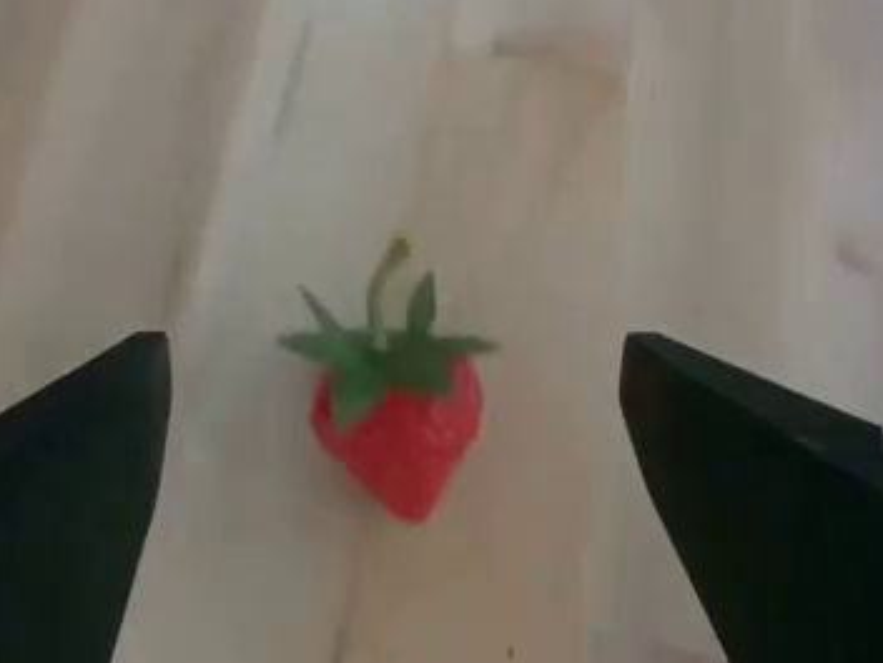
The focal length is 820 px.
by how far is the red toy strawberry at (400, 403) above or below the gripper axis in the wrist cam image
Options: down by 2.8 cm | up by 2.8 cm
down by 2.8 cm
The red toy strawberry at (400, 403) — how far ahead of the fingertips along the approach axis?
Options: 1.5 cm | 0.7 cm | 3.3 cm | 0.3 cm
3.3 cm
